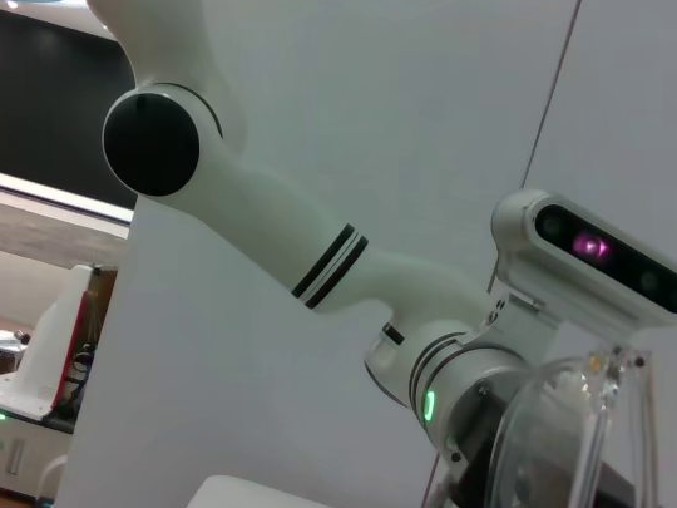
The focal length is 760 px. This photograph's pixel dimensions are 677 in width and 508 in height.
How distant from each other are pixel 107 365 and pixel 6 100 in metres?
3.968

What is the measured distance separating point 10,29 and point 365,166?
13.442 feet

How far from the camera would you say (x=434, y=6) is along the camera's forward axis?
2.523 ft

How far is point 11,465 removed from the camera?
1.943 meters

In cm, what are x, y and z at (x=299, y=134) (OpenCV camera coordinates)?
(-4.0, -12.2, 77.6)

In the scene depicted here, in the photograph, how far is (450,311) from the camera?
1.555ft

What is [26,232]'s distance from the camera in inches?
180.21

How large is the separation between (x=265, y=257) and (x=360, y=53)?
389 mm

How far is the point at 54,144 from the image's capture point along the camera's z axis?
4.334 meters

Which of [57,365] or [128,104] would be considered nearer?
[128,104]

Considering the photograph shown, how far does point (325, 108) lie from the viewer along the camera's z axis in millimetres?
774

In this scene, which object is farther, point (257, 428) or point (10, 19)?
point (10, 19)

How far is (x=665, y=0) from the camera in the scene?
754 mm

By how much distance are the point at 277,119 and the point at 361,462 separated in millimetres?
365

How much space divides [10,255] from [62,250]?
0.430 meters

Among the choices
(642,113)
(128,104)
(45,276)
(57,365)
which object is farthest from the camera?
(45,276)

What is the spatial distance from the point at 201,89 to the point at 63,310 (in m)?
1.726

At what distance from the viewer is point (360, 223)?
0.774 meters

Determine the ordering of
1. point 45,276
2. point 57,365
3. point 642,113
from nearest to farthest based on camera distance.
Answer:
point 642,113 → point 57,365 → point 45,276

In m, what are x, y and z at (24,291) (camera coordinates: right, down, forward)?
(-1.637, 0.196, 3.961)

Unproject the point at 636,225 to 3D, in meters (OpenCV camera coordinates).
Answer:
(0.291, -0.028, 0.752)

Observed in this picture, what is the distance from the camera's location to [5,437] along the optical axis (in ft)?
6.366

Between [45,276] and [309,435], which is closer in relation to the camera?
[309,435]
